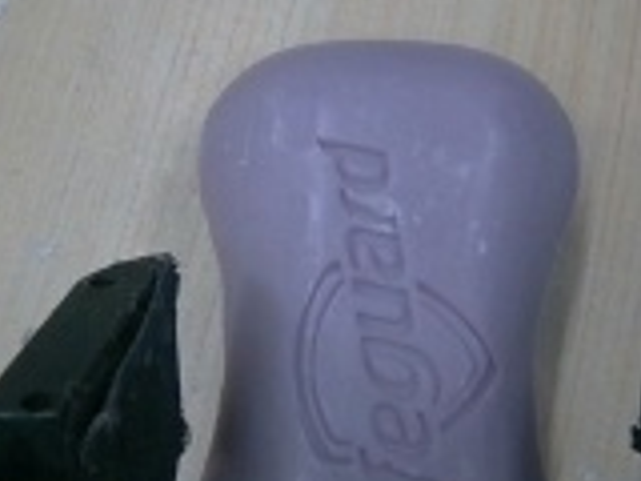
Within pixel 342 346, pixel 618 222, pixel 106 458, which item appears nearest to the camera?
pixel 106 458

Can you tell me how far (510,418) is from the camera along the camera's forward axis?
9.7 centimetres

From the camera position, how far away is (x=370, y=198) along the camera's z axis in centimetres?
10.4

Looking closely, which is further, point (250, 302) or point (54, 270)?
point (54, 270)

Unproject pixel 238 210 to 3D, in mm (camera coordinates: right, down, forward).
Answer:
(-10, -4, 108)

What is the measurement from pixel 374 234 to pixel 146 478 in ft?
0.12

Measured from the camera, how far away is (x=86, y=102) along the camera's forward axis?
149 mm

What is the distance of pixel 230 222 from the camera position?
104 millimetres

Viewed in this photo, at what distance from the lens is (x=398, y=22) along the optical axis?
151 mm

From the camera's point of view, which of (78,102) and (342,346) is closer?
(342,346)

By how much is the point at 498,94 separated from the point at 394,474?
0.157 feet

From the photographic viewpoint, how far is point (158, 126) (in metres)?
0.15

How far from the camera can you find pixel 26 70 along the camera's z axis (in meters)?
0.15

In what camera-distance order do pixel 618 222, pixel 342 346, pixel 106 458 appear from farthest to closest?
pixel 618 222, pixel 342 346, pixel 106 458

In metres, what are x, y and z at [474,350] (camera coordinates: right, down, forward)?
(0.018, 0.013, 0.098)

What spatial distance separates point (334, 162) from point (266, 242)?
1.3 cm

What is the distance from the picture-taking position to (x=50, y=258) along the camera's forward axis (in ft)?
0.46

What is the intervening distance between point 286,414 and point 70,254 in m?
0.06

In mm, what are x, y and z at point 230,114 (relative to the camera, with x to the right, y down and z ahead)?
(-12, -16, 113)

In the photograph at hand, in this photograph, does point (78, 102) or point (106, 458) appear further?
point (78, 102)

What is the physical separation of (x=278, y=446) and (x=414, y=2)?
0.09m

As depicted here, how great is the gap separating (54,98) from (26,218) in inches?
0.85

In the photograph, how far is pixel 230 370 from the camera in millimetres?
90
